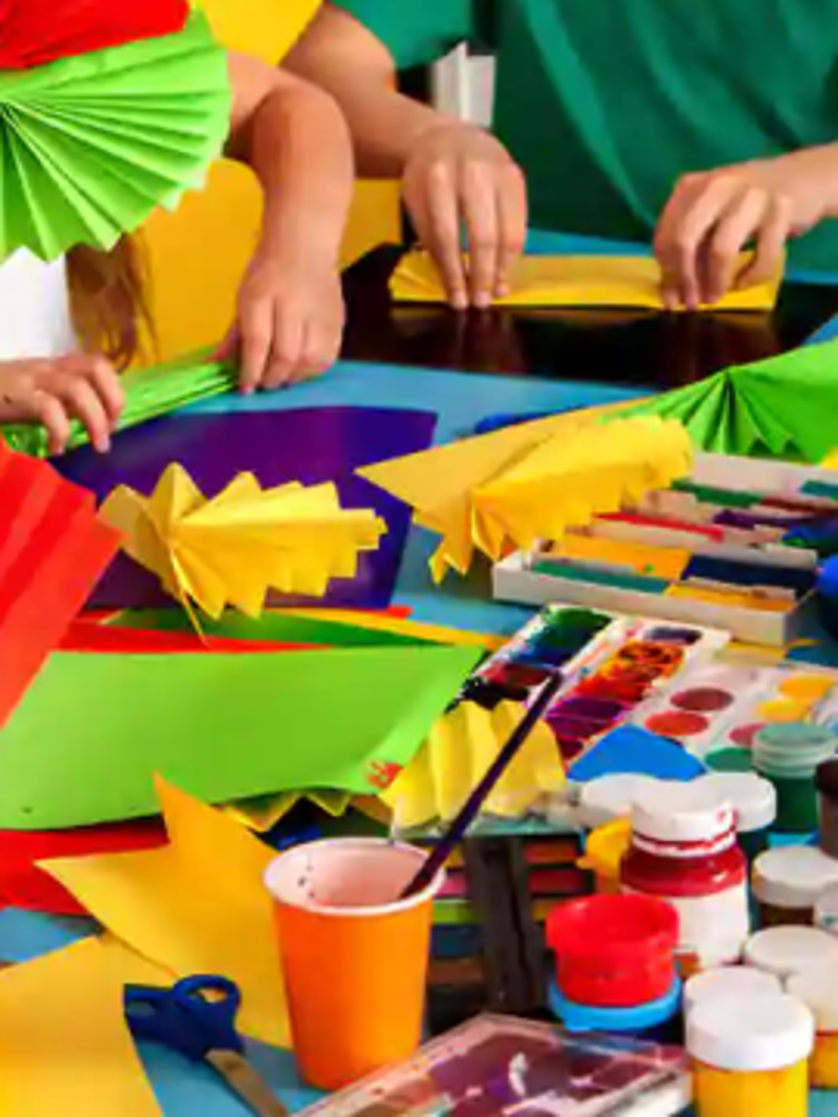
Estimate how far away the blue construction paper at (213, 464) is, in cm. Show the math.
Edge pixels: (66, 454), (405, 454)
Real size ≈ 22.1 cm
Apparent size = 405 − 66 = 339 px
Focal length ≈ 2480 px
Depth = focal length × real size / apparent size = 2480 × 22.1 / 339 = 161.7 cm
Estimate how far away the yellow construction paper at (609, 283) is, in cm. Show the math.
Edge pixels: (390, 278), (781, 283)
Real size ≈ 30.3 cm
Apparent size = √((781 − 390)² + (283 − 278)²) = 391 px
Depth = focal length × real size / apparent size = 2480 × 30.3 / 391 = 192.2 cm
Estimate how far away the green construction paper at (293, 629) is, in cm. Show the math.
Edge pixels: (105, 624), (441, 629)
Real size ≈ 18.2 cm
Apparent size = √((441 − 105)² + (629 − 624)²) = 336 px
Depth = focal length × real size / apparent size = 2480 × 18.2 / 336 = 134.3 cm
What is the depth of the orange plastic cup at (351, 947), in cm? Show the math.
Edge pixels: (342, 837), (342, 1088)
Real size ≈ 9.5 cm
Apparent size = 1088 − 837 = 251 px
Depth = focal length × real size / apparent size = 2480 × 9.5 / 251 = 93.9 cm
